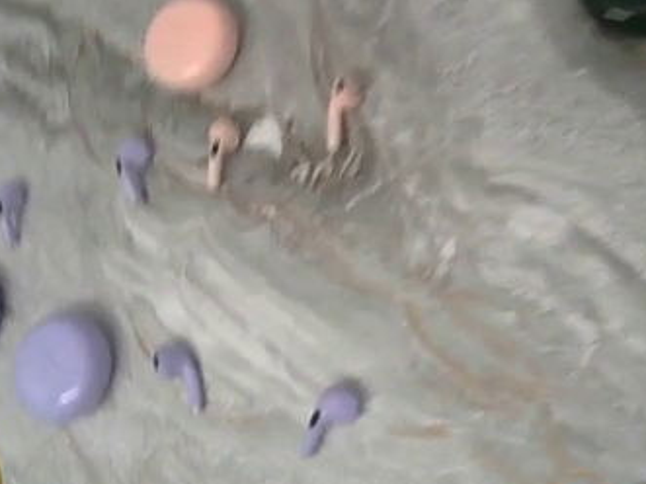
A sideways reach starts at the pink disc and ends at the pinkish earbud at 348,94. Which image direction is that, left or right? Answer: right
If this photo were mirrored left-to-right, would the pinkish earbud at 348,94 then appear to the left of the pink disc? Answer: yes
